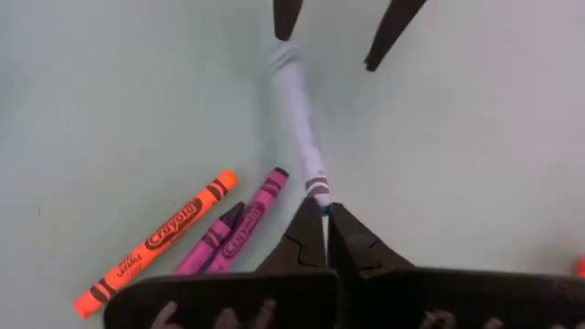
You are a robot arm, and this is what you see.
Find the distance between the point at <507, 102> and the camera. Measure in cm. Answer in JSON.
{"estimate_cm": 19}
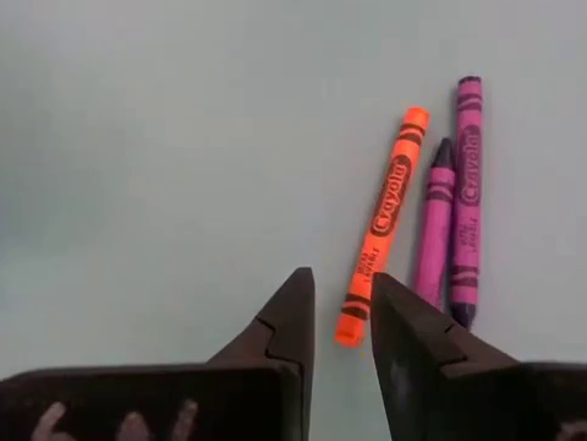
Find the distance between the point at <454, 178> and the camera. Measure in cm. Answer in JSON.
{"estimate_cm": 13}
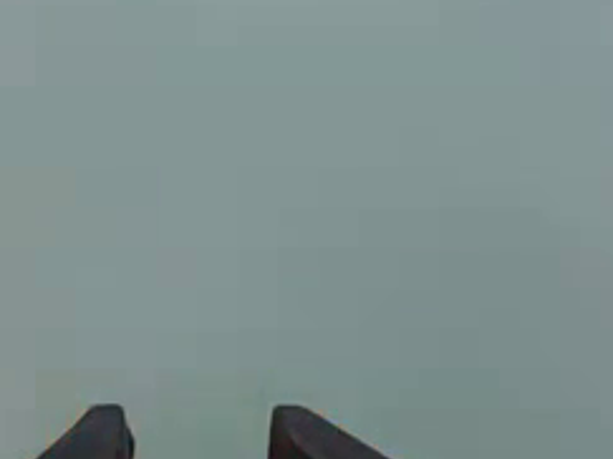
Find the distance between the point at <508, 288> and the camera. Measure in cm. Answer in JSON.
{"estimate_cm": 19}
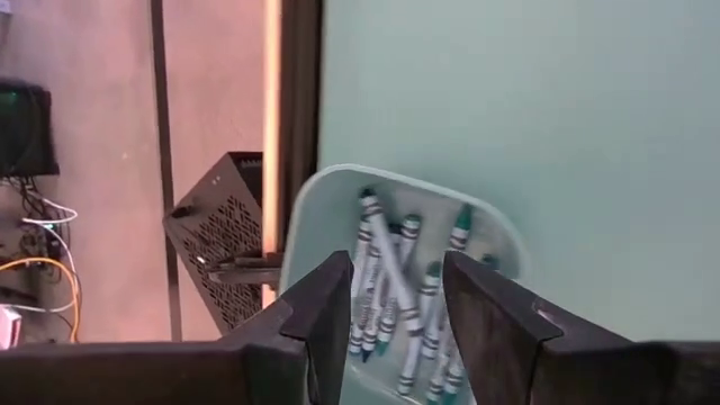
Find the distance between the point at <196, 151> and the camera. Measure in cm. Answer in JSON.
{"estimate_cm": 148}
